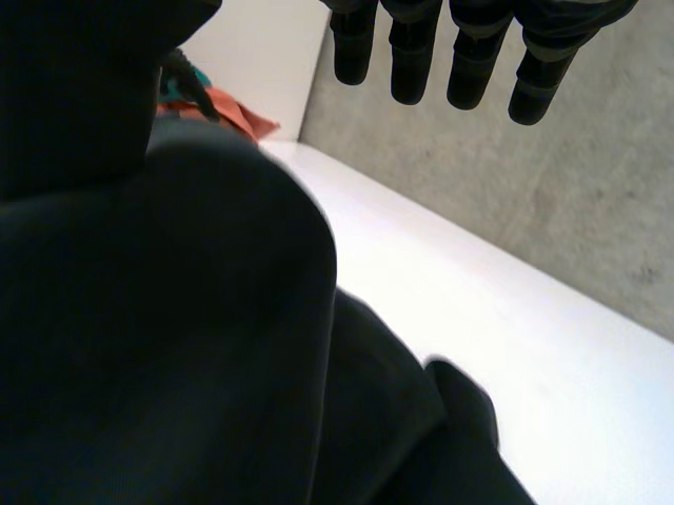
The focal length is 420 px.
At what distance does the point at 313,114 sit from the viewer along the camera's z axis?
3.376 feet

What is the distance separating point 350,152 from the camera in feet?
3.17

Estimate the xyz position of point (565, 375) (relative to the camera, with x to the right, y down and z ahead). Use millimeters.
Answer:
(248, 135, 440)

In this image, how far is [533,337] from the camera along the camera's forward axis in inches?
19.40

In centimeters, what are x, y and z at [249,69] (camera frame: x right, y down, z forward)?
(-17.7, -37.7, 86.8)

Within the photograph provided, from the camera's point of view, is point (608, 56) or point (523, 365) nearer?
point (523, 365)

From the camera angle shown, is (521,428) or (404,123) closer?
(521,428)

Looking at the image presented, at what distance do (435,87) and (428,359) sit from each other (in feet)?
1.93

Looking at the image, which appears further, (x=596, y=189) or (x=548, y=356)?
(x=596, y=189)

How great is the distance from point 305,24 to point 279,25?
0.234 feet

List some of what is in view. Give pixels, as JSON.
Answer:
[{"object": "dark cloth", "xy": [212, 348]}]

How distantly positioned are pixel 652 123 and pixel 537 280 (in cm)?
27.2

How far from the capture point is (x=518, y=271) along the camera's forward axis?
67.6 centimetres

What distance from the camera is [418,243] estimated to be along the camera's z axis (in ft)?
2.16

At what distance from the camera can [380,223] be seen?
0.69m

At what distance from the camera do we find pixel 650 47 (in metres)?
0.57

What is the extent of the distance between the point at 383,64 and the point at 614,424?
75.0 centimetres

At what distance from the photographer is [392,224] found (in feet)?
2.29
